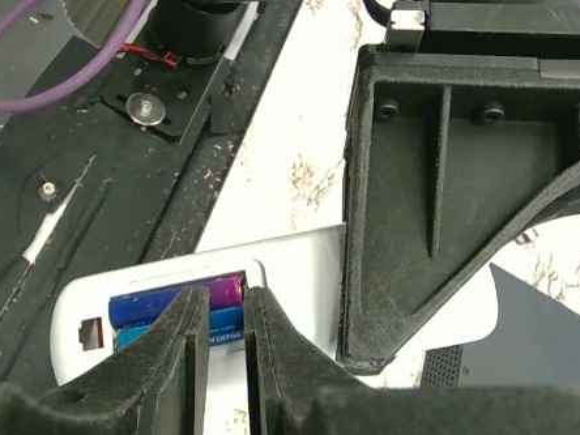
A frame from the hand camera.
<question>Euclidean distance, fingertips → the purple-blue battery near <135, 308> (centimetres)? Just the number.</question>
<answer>2.9</answer>
